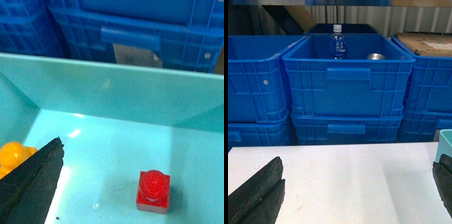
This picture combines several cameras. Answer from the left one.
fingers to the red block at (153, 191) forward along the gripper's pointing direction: 61 millimeters
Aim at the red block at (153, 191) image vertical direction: down
